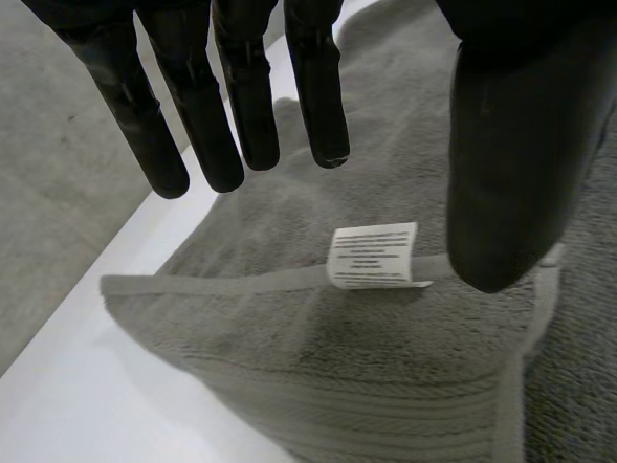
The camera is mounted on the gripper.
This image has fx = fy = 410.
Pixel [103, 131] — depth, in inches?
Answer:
About 27.2 inches.
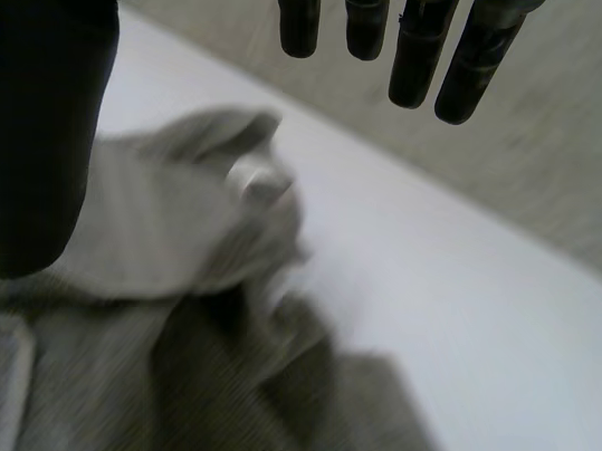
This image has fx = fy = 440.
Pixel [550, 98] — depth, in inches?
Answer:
About 22.4 inches.
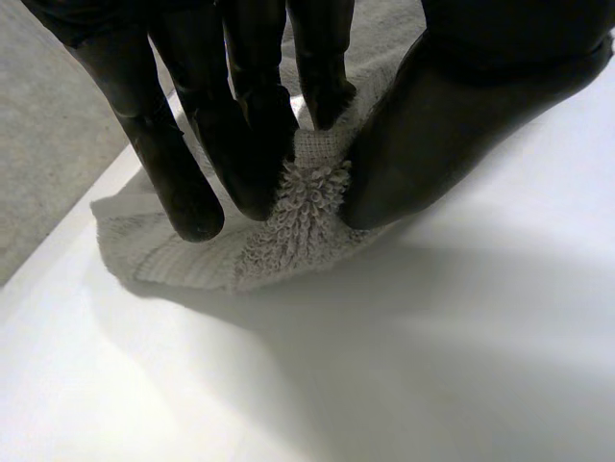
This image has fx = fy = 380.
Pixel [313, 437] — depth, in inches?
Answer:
About 5.6 inches.
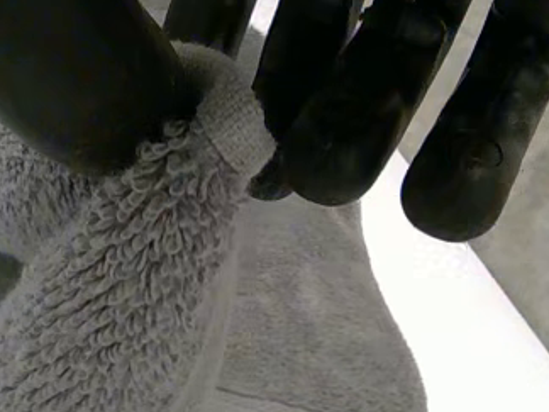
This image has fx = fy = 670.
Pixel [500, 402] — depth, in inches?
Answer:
About 19.5 inches.
